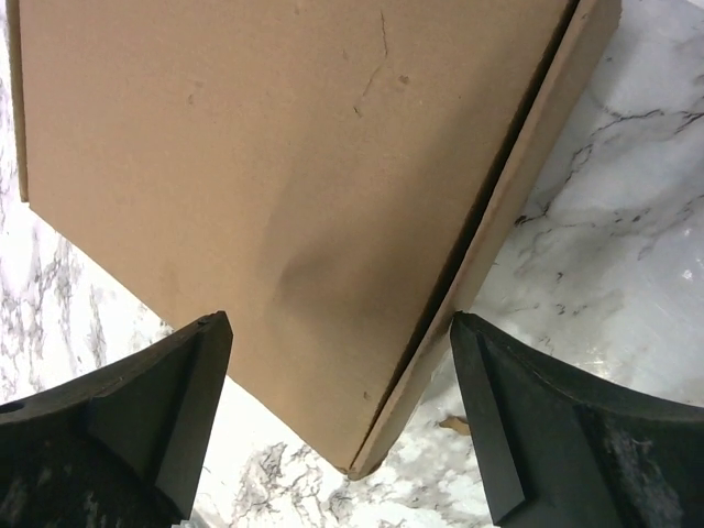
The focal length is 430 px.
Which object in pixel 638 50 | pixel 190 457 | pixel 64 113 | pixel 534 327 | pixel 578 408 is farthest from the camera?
pixel 64 113

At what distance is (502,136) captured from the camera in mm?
109

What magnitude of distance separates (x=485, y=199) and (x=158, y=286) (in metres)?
0.16

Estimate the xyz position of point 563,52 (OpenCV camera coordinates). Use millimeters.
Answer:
(48, -50, 99)

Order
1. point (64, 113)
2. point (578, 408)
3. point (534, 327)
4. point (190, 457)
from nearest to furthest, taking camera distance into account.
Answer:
point (578, 408) → point (190, 457) → point (534, 327) → point (64, 113)

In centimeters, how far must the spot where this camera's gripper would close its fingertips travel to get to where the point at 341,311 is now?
0.4

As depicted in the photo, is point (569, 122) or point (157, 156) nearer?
point (569, 122)

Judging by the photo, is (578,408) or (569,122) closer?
(578,408)

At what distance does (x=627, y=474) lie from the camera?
0.181 ft

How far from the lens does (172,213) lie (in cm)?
18.7

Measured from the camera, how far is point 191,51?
6.18 inches

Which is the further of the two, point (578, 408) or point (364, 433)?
point (364, 433)

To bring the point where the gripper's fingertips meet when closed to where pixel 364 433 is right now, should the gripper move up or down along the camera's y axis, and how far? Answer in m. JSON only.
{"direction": "down", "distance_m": 0.042}

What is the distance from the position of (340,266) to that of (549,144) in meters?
0.08

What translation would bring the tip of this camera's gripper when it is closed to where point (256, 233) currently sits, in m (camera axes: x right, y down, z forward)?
(-0.031, -0.032, 0.013)

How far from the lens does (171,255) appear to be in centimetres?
19.5

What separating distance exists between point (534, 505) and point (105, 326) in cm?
39.0

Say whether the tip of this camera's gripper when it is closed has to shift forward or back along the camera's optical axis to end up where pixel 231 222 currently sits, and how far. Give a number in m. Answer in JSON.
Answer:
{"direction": "forward", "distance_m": 0.019}

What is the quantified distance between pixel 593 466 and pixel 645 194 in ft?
0.40

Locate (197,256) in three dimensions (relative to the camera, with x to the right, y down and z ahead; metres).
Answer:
(-0.068, -0.004, 0.185)

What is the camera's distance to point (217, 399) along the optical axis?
13.9 centimetres

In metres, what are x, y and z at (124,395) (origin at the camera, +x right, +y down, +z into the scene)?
(-0.045, 0.025, 0.084)

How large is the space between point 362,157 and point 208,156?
69 millimetres

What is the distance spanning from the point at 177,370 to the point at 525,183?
113mm

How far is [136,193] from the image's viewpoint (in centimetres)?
19.7

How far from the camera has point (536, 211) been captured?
16.9 centimetres

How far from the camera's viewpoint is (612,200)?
0.507ft
